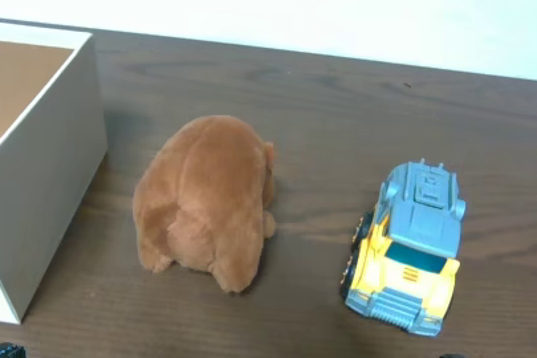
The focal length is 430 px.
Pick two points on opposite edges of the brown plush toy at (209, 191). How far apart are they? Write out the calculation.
True span: about 9.7 cm
Edges: (189, 267), (230, 116)
Span in pixels = sqrt((230 - 189)^2 + (267 - 116)^2) = 156 px
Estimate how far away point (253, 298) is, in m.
0.28
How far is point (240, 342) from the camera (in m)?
0.26
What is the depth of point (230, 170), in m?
0.25
